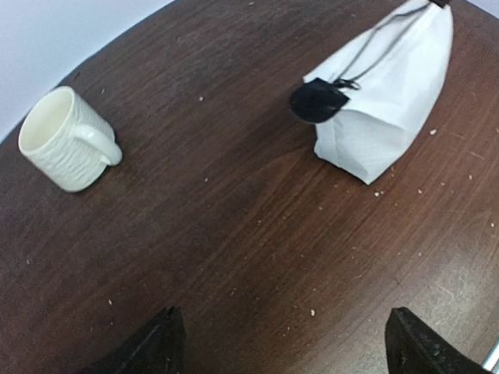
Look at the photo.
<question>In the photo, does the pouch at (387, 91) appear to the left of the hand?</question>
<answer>no</answer>
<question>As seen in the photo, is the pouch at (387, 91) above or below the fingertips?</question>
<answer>In the photo, the pouch at (387, 91) is above the fingertips.</answer>
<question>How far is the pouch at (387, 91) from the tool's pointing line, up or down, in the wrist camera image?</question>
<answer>On the wrist cam picture, the pouch at (387, 91) is away from where the fingers aim, vertically, by 0.061 metres up.</answer>
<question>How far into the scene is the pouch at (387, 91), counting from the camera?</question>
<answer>The pouch at (387, 91) appears at a camera distance of 0.206 metres.</answer>
